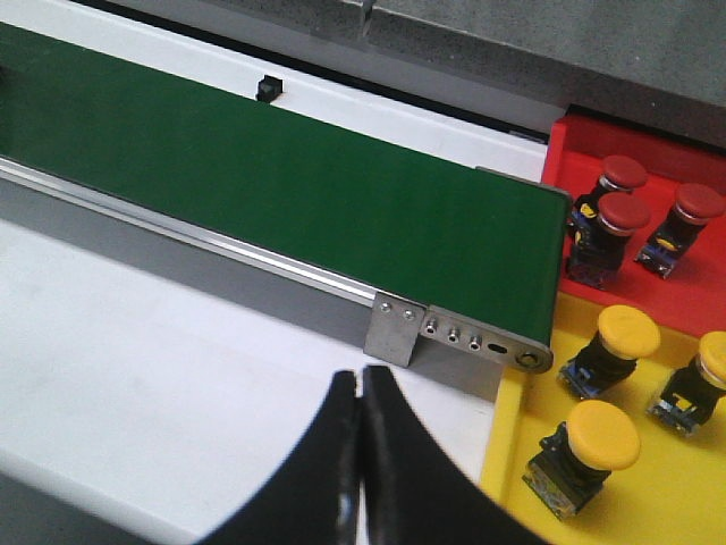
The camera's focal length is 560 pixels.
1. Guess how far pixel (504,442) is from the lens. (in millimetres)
335 mm
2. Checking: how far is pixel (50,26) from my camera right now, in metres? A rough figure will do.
0.65 m
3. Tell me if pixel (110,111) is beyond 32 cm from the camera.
yes
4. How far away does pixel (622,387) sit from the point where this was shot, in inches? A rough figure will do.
16 in
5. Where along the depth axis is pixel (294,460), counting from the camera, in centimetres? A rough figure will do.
8 cm
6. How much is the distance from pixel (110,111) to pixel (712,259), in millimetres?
526 mm
